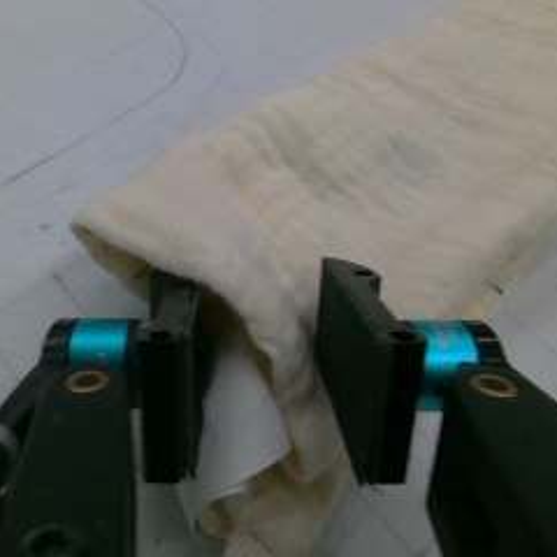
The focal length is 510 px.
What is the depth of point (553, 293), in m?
0.126
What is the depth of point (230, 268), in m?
0.089
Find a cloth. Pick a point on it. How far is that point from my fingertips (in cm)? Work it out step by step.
Where the fingertips would meet: pixel (254, 312), depth ≈ 11.4 cm
Cloth: pixel (411, 168), depth ≈ 12.1 cm
Forward = object depth − fingertip depth = 12.1 − 11.4 = 0.7 cm
Right of the fingertips ≈ 3.9 cm
Down from the fingertips ≈ -3.4 cm
Distance = √(forward² + right² + down²) = √(0.7² + 3.9² + (-3.4)²) = 5.2 cm
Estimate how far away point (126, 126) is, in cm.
14.6
